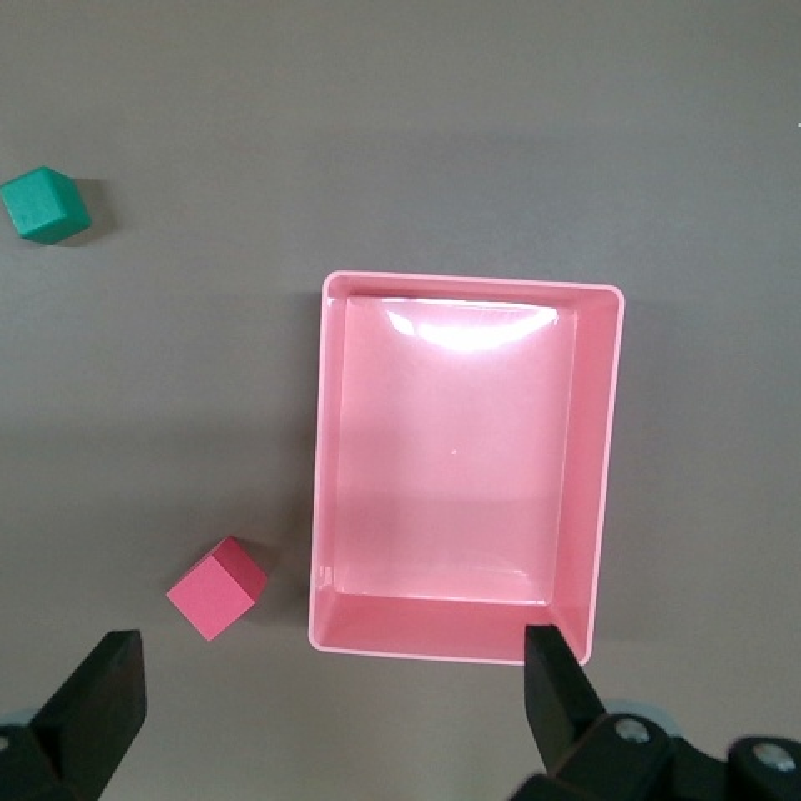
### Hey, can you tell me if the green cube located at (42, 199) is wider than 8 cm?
no

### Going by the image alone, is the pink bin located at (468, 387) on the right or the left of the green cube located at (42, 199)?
right

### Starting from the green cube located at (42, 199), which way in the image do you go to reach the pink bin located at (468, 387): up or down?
down

